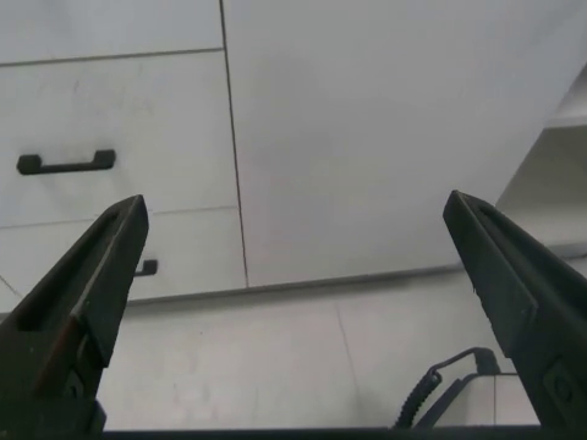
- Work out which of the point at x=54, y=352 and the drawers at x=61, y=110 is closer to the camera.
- The point at x=54, y=352 is nearer.
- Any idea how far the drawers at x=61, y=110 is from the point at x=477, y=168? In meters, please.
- About 0.509 m, straight-line.
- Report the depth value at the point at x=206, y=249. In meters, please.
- Looks like 0.599 m.
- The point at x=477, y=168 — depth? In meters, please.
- The point at x=477, y=168 sits about 0.554 m away.
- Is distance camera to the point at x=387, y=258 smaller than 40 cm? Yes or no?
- no
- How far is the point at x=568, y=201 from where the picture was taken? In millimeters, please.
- 863 mm.
